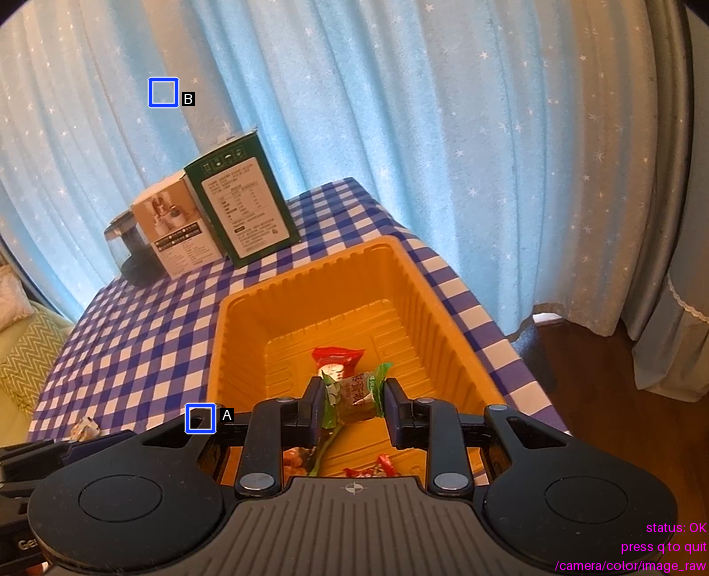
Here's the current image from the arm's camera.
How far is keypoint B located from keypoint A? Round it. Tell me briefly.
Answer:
Approximately 38 inches.
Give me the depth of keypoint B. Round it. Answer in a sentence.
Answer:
The camera is 26 inches from keypoint B.
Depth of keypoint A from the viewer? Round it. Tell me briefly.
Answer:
3 inches, roughly.
